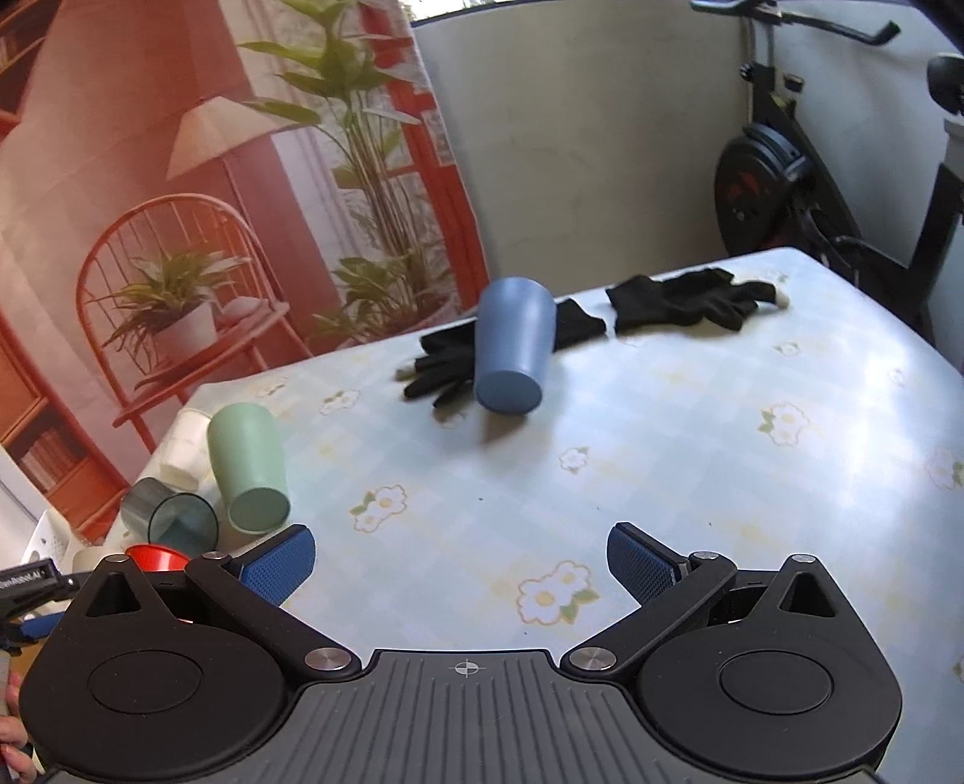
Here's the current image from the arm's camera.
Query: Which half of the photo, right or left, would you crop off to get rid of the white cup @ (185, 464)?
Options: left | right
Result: left
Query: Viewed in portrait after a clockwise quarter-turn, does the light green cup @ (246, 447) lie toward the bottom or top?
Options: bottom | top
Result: top
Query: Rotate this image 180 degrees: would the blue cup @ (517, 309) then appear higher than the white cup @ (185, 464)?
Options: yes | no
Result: no
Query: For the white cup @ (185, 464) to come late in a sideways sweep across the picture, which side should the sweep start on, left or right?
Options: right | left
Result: right
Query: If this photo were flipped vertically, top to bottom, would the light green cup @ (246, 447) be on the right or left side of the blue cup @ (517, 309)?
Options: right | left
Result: left
